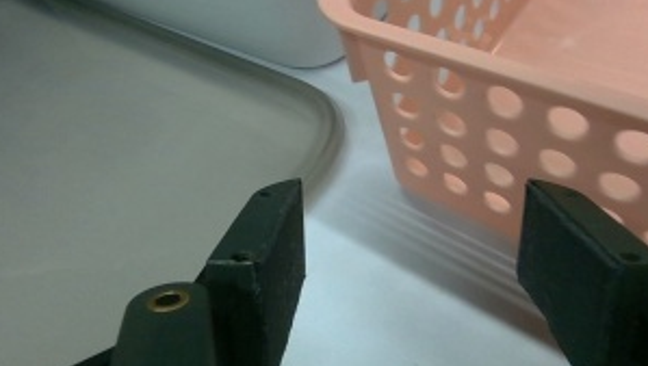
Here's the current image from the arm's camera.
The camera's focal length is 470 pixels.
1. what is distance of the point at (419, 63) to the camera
0.116 meters
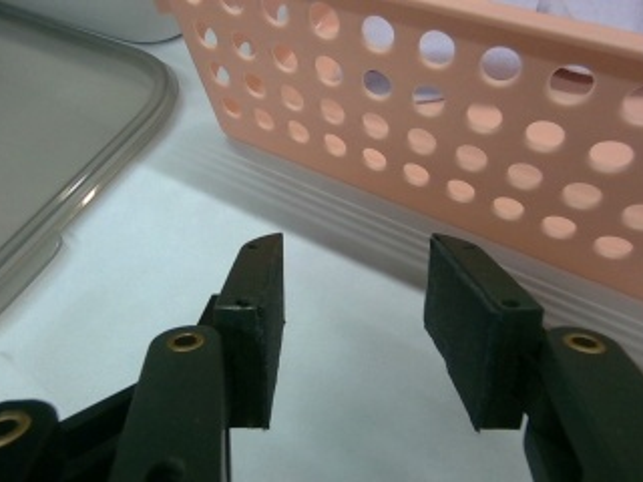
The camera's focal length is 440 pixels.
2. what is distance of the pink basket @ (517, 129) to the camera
0.108 meters
